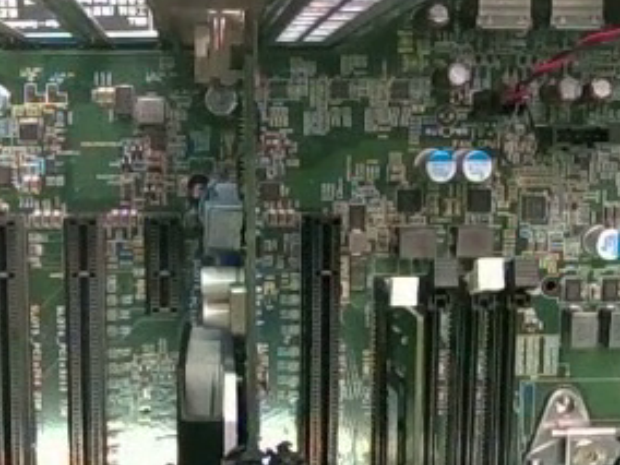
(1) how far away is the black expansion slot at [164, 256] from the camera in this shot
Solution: 8.8 in
